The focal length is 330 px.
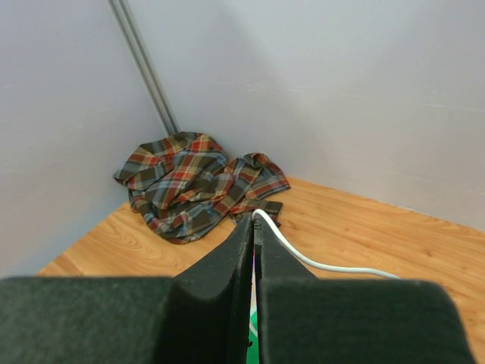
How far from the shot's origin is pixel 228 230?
2.315 feet

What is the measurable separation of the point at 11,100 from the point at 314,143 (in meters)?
0.617

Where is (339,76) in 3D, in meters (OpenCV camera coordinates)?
(0.166, -0.180, 0.545)

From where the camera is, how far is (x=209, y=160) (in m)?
0.841

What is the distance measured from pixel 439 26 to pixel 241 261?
46.3 cm

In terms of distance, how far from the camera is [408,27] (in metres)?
0.429

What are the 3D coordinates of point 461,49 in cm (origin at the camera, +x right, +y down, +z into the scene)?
(28.9, -17.5, 40.4)

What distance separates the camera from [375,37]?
465mm

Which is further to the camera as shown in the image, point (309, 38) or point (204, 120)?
point (204, 120)

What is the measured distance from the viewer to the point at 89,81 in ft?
2.577

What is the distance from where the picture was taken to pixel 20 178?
0.731m

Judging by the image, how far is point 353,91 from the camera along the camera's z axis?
545mm

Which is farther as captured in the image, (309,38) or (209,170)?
(209,170)

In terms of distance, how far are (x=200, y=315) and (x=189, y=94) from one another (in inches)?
33.33

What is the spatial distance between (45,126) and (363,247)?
0.711 m

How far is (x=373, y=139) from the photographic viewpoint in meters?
0.577
